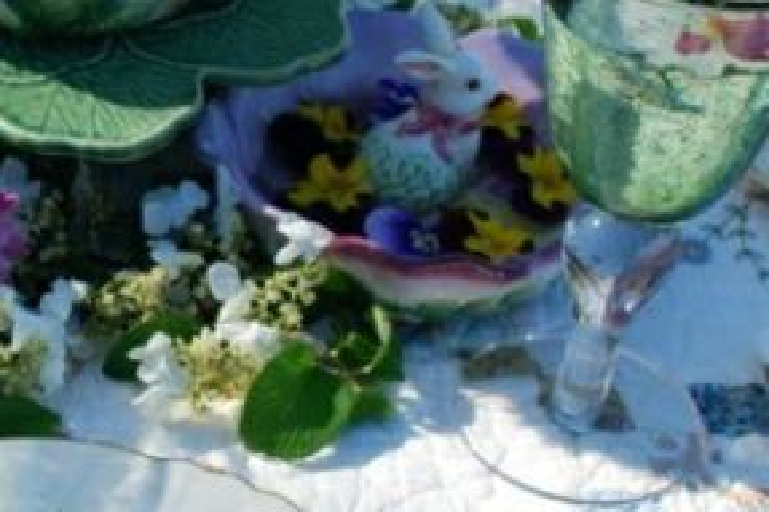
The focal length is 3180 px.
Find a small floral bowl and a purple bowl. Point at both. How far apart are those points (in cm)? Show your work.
Small floral bowl: at (338, 194), depth ~ 107.4 cm
Purple bowl: at (360, 92), depth ~ 113.2 cm
Difference across the image ~ 3.7 cm
Depth difference = 113.2 - 107.4 = 5.8 cm
Total distance = sqrt(difference across the image**2 + depth difference**2) = sqrt(3.7**2 + 5.8**2) = 6.9 cm
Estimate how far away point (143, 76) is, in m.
1.085
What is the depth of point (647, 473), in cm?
100.9
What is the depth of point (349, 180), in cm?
107.6
